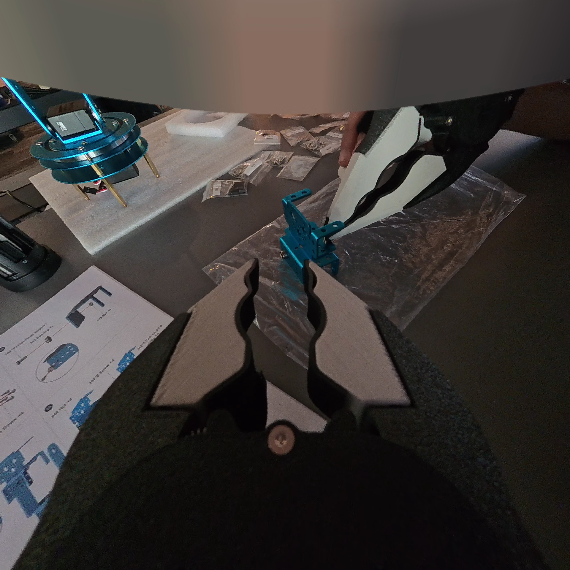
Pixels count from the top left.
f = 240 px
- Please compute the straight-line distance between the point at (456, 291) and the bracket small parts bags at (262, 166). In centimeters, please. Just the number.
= 27.9
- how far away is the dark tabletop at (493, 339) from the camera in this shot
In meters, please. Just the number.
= 0.174
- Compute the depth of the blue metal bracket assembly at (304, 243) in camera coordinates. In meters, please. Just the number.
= 0.202
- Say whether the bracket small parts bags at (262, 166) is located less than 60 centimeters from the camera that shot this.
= Yes
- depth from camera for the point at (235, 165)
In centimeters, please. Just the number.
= 35.5
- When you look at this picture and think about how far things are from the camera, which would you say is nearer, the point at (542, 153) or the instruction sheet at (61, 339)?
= instruction sheet at (61, 339)
